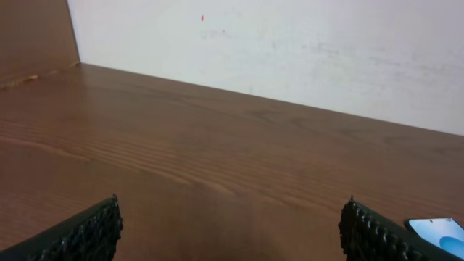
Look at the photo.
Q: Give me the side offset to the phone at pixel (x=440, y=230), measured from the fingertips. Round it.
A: Right: 27 centimeters
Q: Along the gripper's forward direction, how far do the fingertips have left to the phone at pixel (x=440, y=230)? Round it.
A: 14 centimeters
